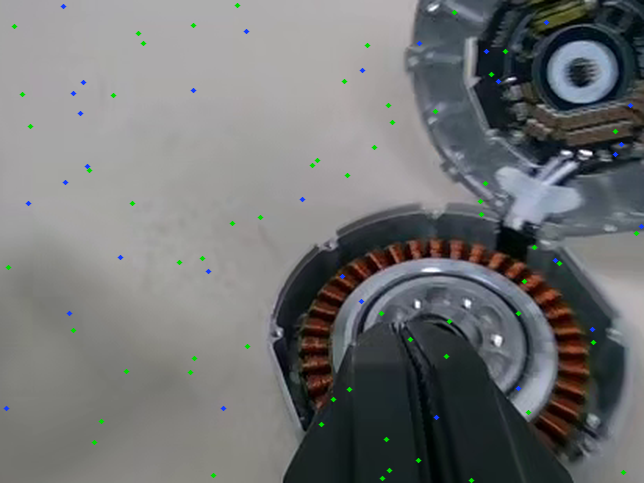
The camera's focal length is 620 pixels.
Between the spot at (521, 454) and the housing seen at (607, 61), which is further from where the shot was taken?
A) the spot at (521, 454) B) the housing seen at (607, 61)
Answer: B
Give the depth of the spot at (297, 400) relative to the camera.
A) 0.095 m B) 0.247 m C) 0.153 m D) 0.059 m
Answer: C
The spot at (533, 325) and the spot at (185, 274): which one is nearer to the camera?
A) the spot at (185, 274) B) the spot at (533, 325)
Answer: B
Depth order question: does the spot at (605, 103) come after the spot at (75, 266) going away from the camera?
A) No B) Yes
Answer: A
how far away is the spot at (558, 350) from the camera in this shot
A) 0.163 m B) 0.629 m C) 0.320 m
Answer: A
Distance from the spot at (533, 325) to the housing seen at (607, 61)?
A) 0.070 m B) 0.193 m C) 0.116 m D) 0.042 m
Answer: A
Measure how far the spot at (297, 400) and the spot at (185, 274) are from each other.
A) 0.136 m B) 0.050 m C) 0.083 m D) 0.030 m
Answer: C
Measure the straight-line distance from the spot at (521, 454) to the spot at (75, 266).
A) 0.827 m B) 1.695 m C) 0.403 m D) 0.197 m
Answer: D
